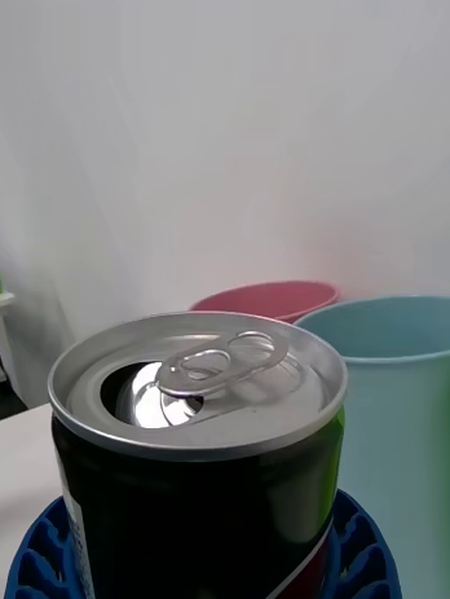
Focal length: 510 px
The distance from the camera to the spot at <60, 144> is 1245 millimetres.
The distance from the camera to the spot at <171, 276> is 941 millimetres.
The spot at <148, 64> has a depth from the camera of 810 millimetres.
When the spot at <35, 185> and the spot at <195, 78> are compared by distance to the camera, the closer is the spot at <195, 78>.
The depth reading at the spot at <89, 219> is 1216 millimetres.
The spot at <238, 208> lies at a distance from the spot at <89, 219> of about 611 millimetres.
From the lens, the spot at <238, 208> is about 714 millimetres away.
